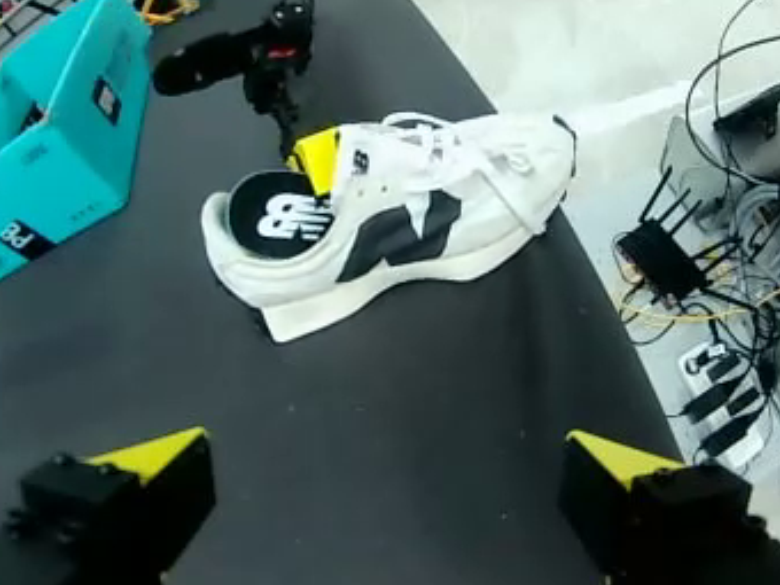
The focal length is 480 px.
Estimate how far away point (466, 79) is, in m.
0.473
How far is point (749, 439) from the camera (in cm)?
69.3
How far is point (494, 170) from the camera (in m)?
0.329
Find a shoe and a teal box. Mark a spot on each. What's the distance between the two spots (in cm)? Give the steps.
Shoe: at (432, 200), depth ≈ 32.6 cm
Teal box: at (60, 111), depth ≈ 41.1 cm
Offset in the image plane ≈ 39.4 cm
Depth offset = 41.1 − 32.6 = 8.5 cm
Distance = √(offset in the image plane² + depth offset²) = √(39.4² + 8.5²) = 40.3 cm
